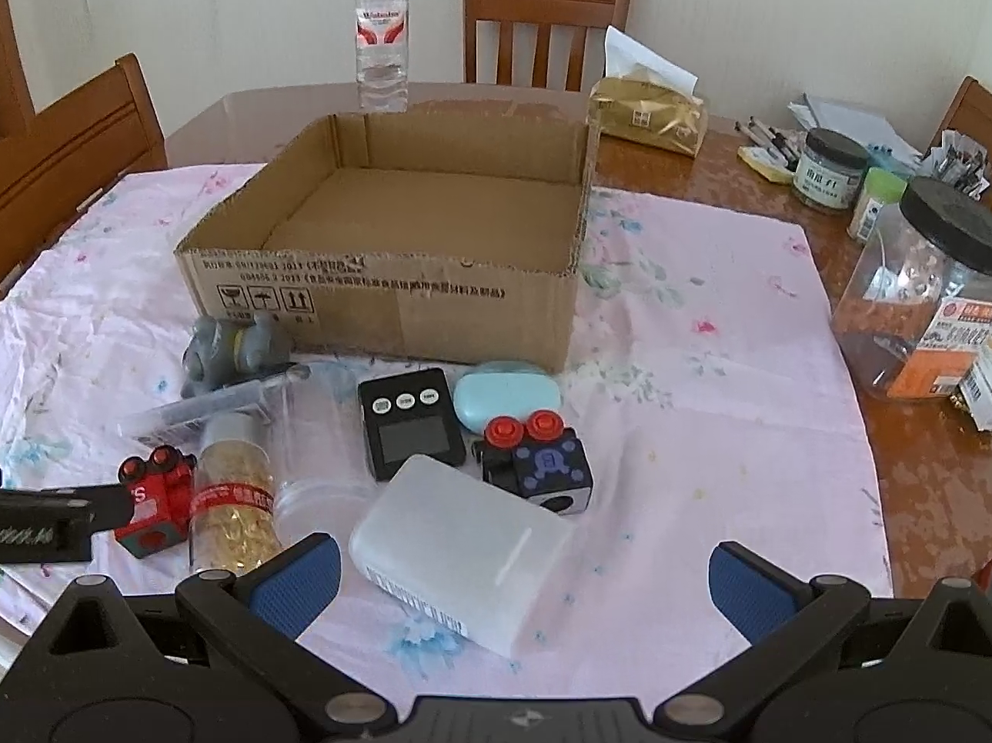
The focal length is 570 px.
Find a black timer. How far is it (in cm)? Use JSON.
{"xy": [406, 411], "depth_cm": 31.5}
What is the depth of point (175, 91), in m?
1.280
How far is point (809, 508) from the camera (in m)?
0.292
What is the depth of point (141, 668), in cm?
5.5
